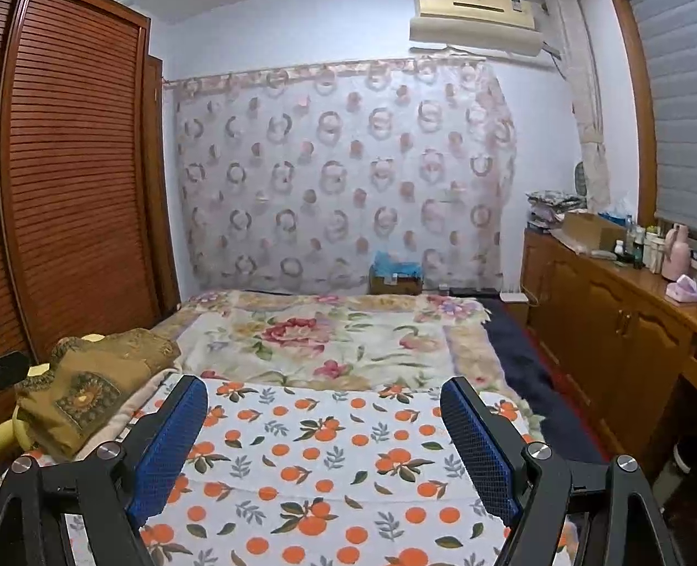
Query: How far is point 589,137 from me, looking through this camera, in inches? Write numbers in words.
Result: Sixty-three inches.
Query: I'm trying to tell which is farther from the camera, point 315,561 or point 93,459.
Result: Point 315,561.
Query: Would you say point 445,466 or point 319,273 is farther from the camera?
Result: Point 319,273.
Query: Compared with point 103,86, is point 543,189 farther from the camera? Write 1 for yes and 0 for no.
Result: 1
